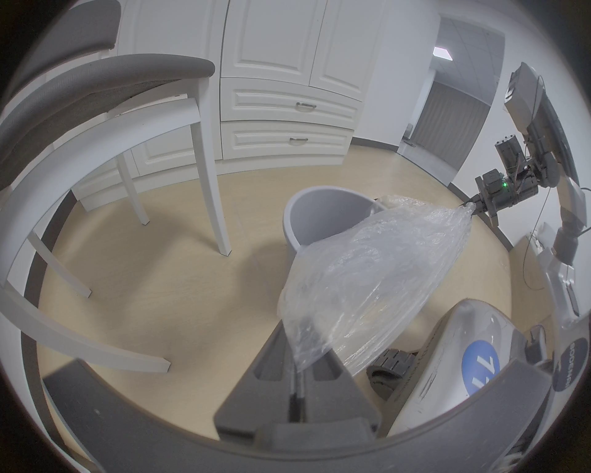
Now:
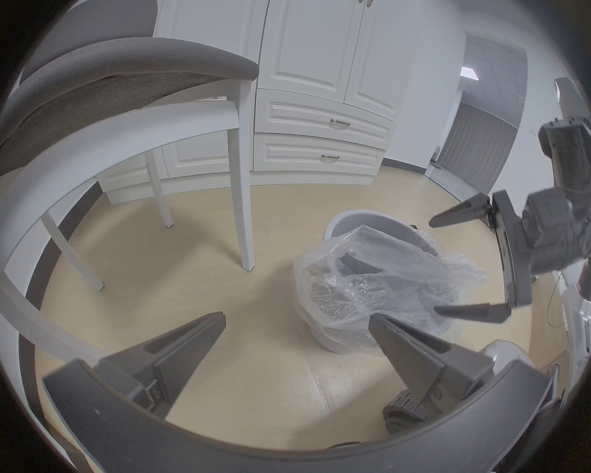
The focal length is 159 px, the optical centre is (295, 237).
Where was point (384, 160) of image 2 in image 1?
[354, 139]
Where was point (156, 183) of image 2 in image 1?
[128, 183]
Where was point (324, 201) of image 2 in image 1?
[295, 183]
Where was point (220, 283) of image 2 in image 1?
[200, 270]
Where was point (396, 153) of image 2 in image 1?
[366, 132]
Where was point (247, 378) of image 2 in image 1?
[236, 354]
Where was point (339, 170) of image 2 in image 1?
[308, 152]
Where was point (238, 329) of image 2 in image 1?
[222, 310]
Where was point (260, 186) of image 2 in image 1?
[231, 174]
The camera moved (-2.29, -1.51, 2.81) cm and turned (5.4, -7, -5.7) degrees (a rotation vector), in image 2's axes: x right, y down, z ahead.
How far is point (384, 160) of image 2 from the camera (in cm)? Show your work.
Same point in image 1: (354, 139)
Lens distortion: too large to triangulate
Depth ≈ 154.1 cm
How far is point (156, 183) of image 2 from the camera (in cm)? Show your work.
Same point in image 1: (128, 183)
Lens distortion: too large to triangulate
Depth ≈ 38.1 cm
